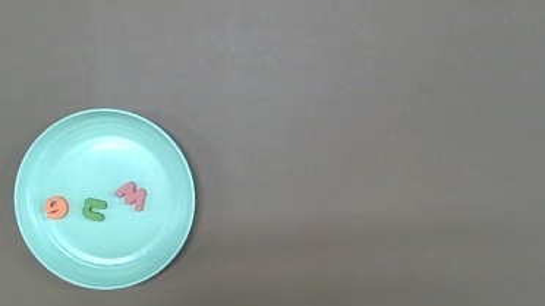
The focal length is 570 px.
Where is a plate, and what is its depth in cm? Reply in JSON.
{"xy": [106, 186], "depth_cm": 64.0}
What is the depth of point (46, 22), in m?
0.65
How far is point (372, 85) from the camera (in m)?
0.64
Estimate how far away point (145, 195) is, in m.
0.64
